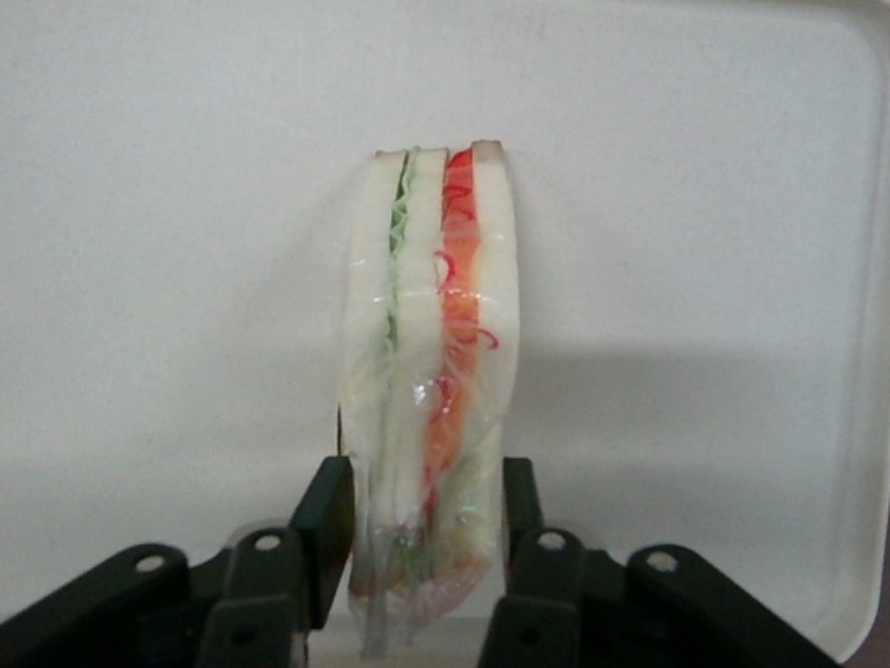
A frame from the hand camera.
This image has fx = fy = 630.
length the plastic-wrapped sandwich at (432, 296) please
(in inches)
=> 5.3 in
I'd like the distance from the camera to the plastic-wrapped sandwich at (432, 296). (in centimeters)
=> 15.7 cm
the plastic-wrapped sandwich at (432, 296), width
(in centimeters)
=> 4.2 cm
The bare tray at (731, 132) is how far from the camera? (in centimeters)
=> 23.7 cm
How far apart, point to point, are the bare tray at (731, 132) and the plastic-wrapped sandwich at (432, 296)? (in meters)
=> 0.146 m
